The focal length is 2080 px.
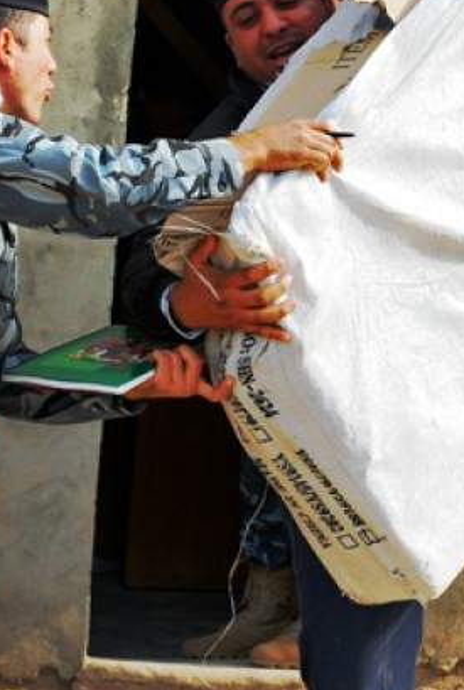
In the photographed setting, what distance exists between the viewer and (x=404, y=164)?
10.9ft

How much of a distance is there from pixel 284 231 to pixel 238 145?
0.15 m

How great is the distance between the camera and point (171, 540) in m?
8.65

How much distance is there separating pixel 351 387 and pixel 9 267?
59cm

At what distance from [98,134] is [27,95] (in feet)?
9.87

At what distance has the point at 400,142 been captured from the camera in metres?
3.31

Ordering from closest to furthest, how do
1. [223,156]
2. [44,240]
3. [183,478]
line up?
1. [223,156]
2. [44,240]
3. [183,478]

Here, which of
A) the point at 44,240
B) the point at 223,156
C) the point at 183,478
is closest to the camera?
the point at 223,156

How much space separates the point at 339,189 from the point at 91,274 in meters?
3.17

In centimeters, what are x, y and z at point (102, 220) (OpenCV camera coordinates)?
(-20, -19, 315)

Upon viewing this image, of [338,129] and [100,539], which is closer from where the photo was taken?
[338,129]

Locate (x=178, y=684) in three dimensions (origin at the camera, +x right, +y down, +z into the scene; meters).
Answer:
(-0.17, 1.06, 6.47)

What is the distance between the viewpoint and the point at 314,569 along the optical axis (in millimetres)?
3730

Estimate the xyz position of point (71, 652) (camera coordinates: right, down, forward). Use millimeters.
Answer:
(-496, 948, 6378)

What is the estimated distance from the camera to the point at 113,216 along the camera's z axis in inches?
124

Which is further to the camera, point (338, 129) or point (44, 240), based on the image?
point (44, 240)

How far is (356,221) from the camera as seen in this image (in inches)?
129

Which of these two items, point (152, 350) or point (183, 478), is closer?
point (152, 350)

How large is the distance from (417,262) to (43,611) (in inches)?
130

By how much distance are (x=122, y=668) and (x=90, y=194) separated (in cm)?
353

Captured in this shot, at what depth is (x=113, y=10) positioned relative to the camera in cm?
637

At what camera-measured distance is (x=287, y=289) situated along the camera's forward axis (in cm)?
320

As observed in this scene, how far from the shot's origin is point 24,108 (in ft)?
11.1
